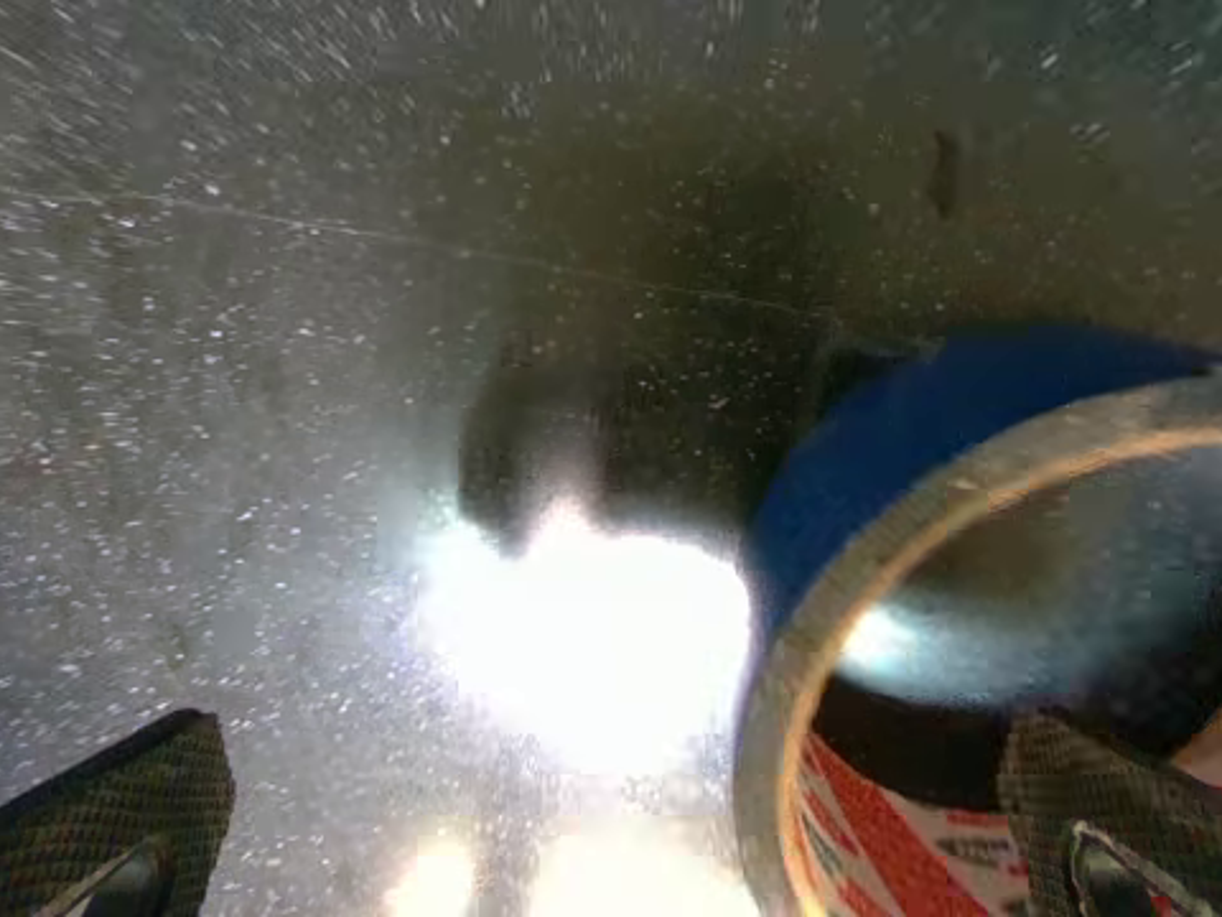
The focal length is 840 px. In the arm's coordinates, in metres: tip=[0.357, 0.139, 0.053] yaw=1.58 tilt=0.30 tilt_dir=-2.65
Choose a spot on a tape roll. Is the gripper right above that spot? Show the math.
Tape roll: at (879, 500)
Going straight down, the gripper lands at: (660, 585)
Offset right in the picture ≈ 0.027 m
Offset up in the picture ≈ 0.030 m
Picture right, in the arm's axes = (cos(yaw), sin(yaw)) = (cos(1.58), sin(1.58)) = (-0.009, 1.000)
Picture up, in the arm's axes = (-sin(yaw), cos(yaw)) = (-1.000, -0.009)
Move = offset right × picture right + offset up × picture up = 0.027 × (-0.009, 1.000) + 0.030 × (-1.000, -0.009) = (-0.030, 0.027) m
Target = tip + move = (0.357, 0.139) + (-0.030, 0.027) = (0.327, 0.166) m
Distance to move = √((-0.030)² + 0.027²) = 0.040 m
Lined up (within 0.02 m)? 0.040 ≥ 0.02, so no
